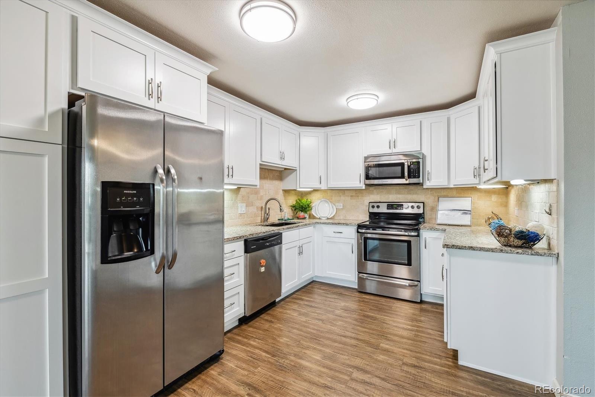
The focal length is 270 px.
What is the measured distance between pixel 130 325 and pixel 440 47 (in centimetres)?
285

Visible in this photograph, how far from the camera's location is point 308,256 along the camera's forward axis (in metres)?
3.80

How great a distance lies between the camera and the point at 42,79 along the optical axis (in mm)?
1363

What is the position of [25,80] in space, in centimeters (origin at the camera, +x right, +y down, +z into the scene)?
(-132, -57, 131)

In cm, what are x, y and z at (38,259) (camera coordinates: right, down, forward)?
(-128, 30, 133)

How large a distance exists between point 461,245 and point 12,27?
9.55 ft

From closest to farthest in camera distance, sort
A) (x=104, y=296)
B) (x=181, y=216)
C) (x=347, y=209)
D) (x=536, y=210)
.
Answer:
(x=104, y=296) → (x=181, y=216) → (x=536, y=210) → (x=347, y=209)

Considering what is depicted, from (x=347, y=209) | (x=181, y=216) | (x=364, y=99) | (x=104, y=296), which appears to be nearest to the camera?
(x=104, y=296)

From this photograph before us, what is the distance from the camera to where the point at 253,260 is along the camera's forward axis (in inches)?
107

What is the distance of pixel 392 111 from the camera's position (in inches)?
144

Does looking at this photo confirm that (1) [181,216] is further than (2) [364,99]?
No

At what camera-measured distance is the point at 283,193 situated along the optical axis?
435 cm

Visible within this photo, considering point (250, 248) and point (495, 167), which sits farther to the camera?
point (250, 248)

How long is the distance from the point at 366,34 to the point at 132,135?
1699mm

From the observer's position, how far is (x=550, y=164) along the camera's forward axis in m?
1.76

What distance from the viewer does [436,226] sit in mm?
3400

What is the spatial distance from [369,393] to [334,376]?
265mm

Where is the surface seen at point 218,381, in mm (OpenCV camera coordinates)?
(-542, 1256, 1856)

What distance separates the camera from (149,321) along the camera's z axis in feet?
5.27

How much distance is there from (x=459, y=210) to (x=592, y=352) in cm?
222

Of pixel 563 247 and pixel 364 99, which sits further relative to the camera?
pixel 364 99

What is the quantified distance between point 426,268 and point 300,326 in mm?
1704

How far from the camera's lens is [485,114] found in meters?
2.42
